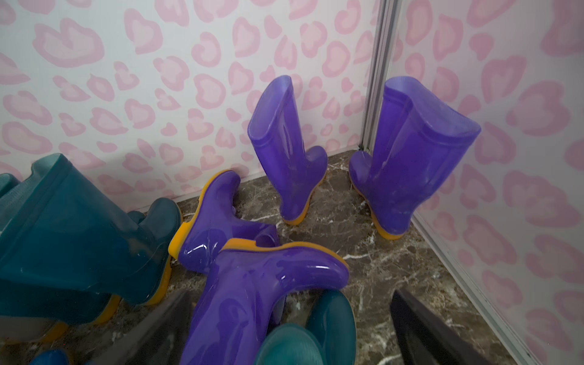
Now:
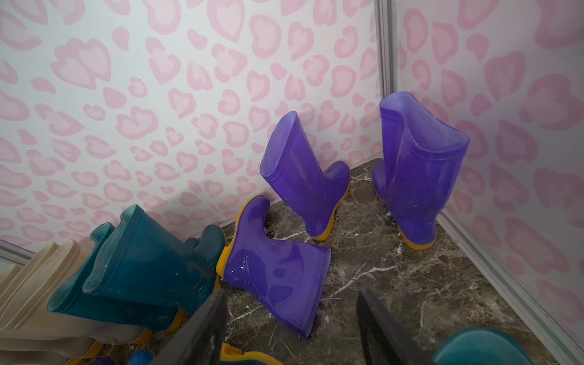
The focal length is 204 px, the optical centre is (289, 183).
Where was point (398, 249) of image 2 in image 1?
[371, 238]
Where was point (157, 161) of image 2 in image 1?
[96, 106]
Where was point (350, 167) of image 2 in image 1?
[328, 154]
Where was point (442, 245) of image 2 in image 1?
[410, 236]
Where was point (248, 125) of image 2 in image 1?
[226, 84]
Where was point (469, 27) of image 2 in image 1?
[477, 25]
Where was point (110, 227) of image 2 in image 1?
[12, 181]
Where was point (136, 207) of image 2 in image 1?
[60, 157]
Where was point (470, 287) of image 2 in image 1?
[433, 276]
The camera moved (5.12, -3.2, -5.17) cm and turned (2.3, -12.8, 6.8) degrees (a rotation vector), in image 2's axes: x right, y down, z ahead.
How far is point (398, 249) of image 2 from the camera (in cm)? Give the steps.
Match in image 1: (371, 238)
Lens distortion: small
Corrected for the turn = (371, 238) rotated by (-2.3, 12.8, -6.8) degrees = (439, 240)
Parallax in x = 439 - 398 = 41 px
Pixels from centre = 439 - 289 = 150 px
Depth = (focal length * move right - pixels from centre * move ahead) / parallax = (204 * 5.12 - 150 * (-5.17)) / 41 = (1044.48 - (-775.5)) / 41 = 1819.98 / 41 = 44.4 cm
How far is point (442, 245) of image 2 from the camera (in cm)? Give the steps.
Match in image 1: (410, 236)
Lens distortion: small
Corrected for the turn = (410, 236) rotated by (-2.3, 12.8, -6.8) degrees = (492, 235)
Parallax in x = 492 - 442 = 50 px
Pixels from centre = 492 - 289 = 203 px
Depth = (focal length * move right - pixels from centre * move ahead) / parallax = (204 * 5.12 - 203 * (-5.17)) / 50 = (1044.48 - (-1049.51)) / 50 = 2093.99 / 50 = 41.9 cm
